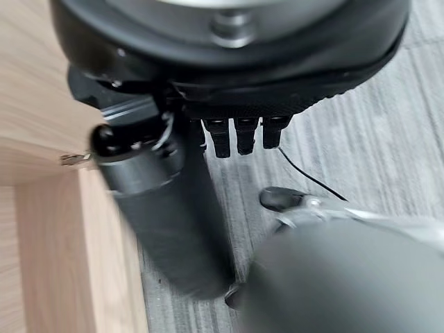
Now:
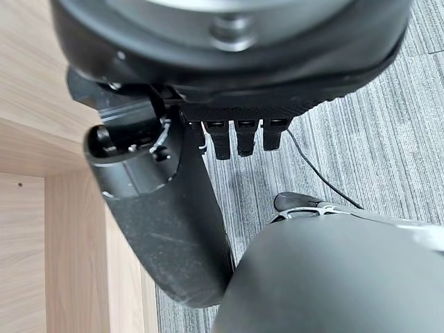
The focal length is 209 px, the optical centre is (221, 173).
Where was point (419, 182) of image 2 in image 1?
[395, 170]
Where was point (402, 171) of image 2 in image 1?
[379, 161]
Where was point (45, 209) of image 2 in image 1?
[17, 220]
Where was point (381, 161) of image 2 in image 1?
[359, 153]
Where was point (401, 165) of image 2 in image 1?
[378, 156]
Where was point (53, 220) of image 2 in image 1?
[27, 231]
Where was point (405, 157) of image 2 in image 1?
[382, 148]
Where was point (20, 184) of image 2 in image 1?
out of view
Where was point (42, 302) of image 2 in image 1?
[22, 318]
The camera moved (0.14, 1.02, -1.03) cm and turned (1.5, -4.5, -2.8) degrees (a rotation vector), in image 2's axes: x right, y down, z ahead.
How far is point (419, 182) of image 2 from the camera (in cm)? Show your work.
Same point in image 1: (395, 170)
Lens distortion: small
Corrected for the turn = (395, 170) rotated by (-1.5, 4.5, 2.8) degrees = (425, 185)
Disparity in x = 425 − 419 = 6 px, too small to triangulate
Depth by eye ≈ 51.3 cm
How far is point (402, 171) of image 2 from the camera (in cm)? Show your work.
Same point in image 1: (379, 161)
Lens distortion: small
Corrected for the turn = (379, 161) rotated by (-1.5, 4.5, 2.8) degrees = (407, 175)
Disparity in x = 407 − 402 = 5 px, too small to triangulate
Depth by eye ≈ 52.6 cm
